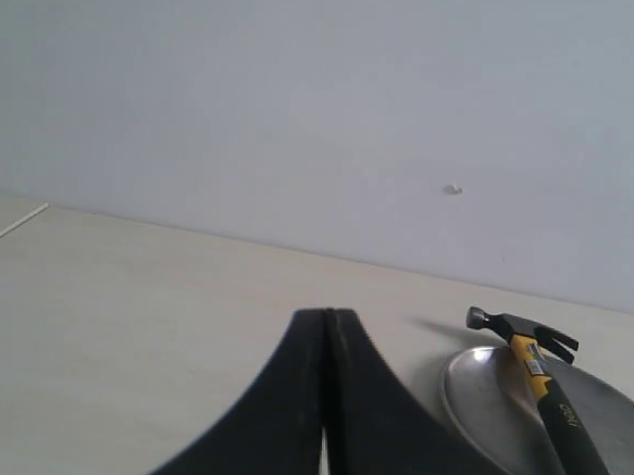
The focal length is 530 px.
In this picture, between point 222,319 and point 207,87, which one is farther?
point 207,87

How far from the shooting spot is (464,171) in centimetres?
65.0

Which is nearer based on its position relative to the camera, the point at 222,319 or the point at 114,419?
the point at 114,419

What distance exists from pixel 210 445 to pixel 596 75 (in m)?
0.65

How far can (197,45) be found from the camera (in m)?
0.61

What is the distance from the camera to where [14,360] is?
43.7 centimetres

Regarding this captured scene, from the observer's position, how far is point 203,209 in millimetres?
703

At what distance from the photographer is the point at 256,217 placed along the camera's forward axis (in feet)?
2.30

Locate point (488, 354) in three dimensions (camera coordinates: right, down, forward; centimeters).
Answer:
(16.8, 11.4, 53.3)

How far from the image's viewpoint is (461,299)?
0.67 metres

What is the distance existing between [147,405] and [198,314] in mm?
134

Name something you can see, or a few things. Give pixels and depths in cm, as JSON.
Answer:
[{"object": "plate", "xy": [489, 403], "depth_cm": 48.3}]

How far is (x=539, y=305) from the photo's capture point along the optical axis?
688mm

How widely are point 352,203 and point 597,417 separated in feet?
1.14

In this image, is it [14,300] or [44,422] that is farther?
[14,300]

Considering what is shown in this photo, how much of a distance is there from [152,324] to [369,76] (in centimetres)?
35.6

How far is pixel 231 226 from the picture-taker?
71.1 centimetres

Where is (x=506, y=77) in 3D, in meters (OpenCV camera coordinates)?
(0.215, -0.181, 0.598)
